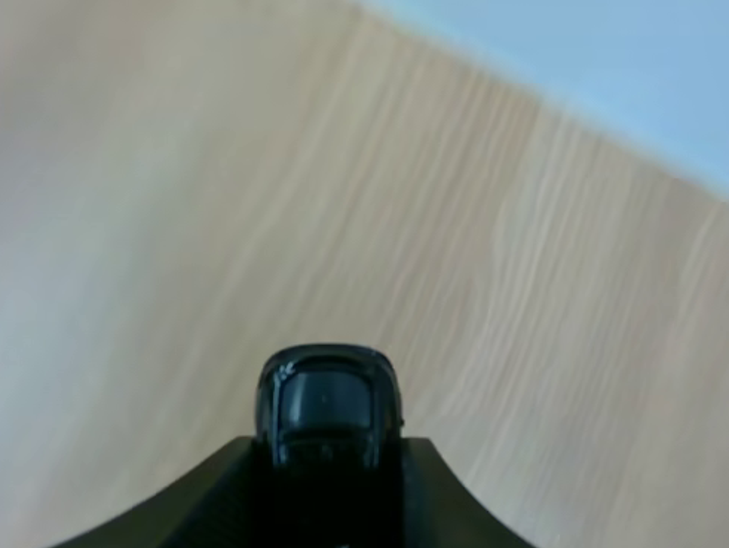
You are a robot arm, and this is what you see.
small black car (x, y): column 327, row 412
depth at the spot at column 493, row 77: 24.2 centimetres.
